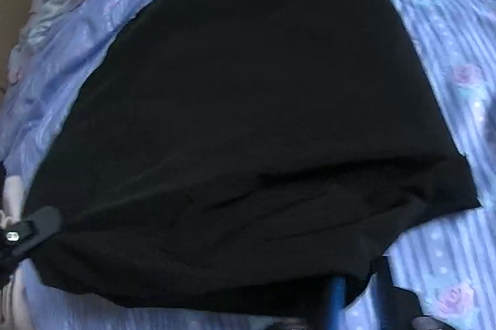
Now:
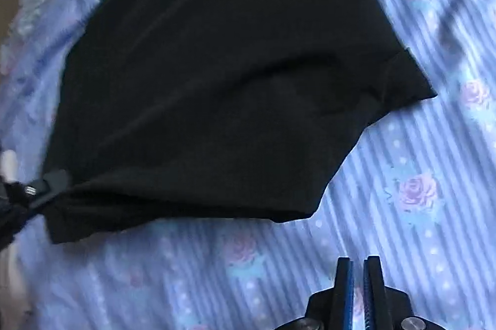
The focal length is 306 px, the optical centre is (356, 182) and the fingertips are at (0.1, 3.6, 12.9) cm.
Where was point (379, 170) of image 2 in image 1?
[420, 278]
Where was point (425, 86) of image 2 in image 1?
[471, 197]
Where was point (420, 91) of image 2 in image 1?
[466, 200]
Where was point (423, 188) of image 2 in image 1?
[462, 297]
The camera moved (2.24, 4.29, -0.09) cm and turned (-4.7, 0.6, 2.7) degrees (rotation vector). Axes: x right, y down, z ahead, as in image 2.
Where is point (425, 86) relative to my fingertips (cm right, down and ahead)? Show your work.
In image 1: (471, 197)
Lens distortion: small
With the camera's turn undone = (471, 197) rotated by (4.7, -0.6, -2.7) degrees = (467, 167)
Disparity in y = 167 - 86 = 81 px
Pixels from centre = 167 - 182 = -15 px
Depth = (focal length * move down - pixels from centre * move ahead) / disparity = (306 * 4.29 - (-15) * (-0.09)) / 81 = (1312.74 - 1.35) / 81 = 1311.39 / 81 = 16.2 cm
Right of the camera ~ 3.8 cm
Down from the camera ~ -5.3 cm
Offset = (right, down, depth) - fingertips = (3.8, -5.3, 16.2) - (0.1, 3.6, 12.9) = (3.7, -8.9, 3.3) cm
Between the fingers? no
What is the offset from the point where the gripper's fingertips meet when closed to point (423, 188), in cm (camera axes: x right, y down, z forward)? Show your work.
In image 1: (462, 297)
Lens distortion: too large to triangulate
Depth by eye ~ 15.3 cm
Right of the camera = (x - centre x) * depth / focal length = (423 - 356) * 15.3 / 306 = 3.4 cm
Down from the camera = (y - centre y) * depth / focal length = (188 - 182) * 15.3 / 306 = 0.3 cm
Offset = (right, down, depth) - fingertips = (3.4, 0.3, 15.3) - (0.1, 3.6, 12.9) = (3.3, -3.3, 2.4) cm
Between the fingers? no
